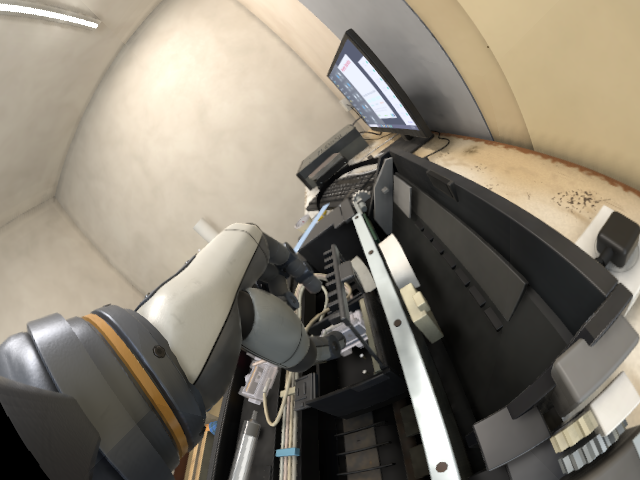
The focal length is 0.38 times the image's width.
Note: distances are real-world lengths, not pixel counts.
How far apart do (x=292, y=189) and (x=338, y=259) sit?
1.553m

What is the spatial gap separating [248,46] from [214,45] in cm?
24.7

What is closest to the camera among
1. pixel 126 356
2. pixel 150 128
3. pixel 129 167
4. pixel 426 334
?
pixel 126 356

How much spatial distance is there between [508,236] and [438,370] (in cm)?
14.1

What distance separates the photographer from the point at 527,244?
0.080 metres

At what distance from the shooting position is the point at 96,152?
4.430 ft

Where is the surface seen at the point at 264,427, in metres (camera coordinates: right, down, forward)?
(-0.051, 0.171, 0.170)

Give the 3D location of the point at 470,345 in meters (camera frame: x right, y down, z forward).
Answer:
(0.101, 0.071, 0.130)

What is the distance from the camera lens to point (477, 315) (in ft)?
0.415

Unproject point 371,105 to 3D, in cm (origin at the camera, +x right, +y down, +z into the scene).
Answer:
(14.7, -38.4, 60.7)

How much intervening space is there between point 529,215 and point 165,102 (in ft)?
6.415

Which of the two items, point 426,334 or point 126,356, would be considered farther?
point 426,334

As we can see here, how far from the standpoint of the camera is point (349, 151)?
0.937m

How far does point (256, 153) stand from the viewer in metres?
1.524

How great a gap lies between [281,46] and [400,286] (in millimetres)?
1670

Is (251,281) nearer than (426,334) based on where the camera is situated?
Yes

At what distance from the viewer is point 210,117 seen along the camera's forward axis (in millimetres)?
1381

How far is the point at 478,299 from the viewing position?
0.124 meters

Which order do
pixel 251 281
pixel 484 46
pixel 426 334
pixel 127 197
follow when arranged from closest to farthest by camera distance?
pixel 251 281
pixel 426 334
pixel 484 46
pixel 127 197

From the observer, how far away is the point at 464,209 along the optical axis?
13.9 cm

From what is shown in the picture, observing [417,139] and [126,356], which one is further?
[417,139]

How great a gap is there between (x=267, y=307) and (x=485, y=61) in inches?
16.55

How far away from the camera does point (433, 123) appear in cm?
56.0
